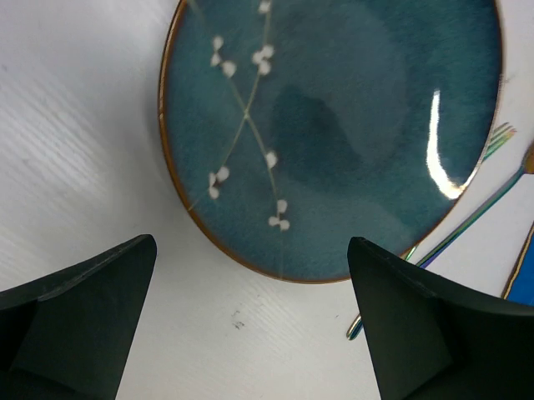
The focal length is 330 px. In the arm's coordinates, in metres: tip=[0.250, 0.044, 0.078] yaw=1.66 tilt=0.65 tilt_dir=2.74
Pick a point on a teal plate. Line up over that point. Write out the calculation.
Teal plate: at (323, 122)
Spot straight below the gripper: (229, 212)
Error right in the image ≈ 0.063 m
Error up in the image ≈ 0.048 m
Image right, in the arm's axes = (cos(yaw), sin(yaw)) = (cos(1.66), sin(1.66)) = (-0.089, 0.996)
Image up, in the arm's axes = (-sin(yaw), cos(yaw)) = (-0.996, -0.089)
Move = error right × image right + error up × image up = 0.063 × (-0.089, 0.996) + 0.048 × (-0.996, -0.089) = (-0.053, 0.058) m
Goal = tip + move = (0.250, 0.044) + (-0.053, 0.058) = (0.197, 0.102) m
Distance to move = √((-0.053)² + 0.058²) = 0.079 m
Already lined up (within 0.02 m)? 0.079 ≥ 0.02, so no
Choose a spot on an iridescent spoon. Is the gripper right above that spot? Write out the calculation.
Iridescent spoon: at (527, 166)
Spot straight below the gripper: (229, 212)
Error right in the image ≈ 0.263 m
Error up in the image ≈ 0.009 m
Image right, in the arm's axes = (cos(yaw), sin(yaw)) = (cos(1.66), sin(1.66)) = (-0.089, 0.996)
Image up, in the arm's axes = (-sin(yaw), cos(yaw)) = (-0.996, -0.089)
Move = error right × image right + error up × image up = 0.263 × (-0.089, 0.996) + 0.009 × (-0.996, -0.089) = (-0.032, 0.261) m
Goal = tip + move = (0.250, 0.044) + (-0.032, 0.261) = (0.218, 0.305) m
Distance to move = √((-0.032)² + 0.261²) = 0.263 m
Lined up (within 0.02 m)? 0.263 ≥ 0.02, so no
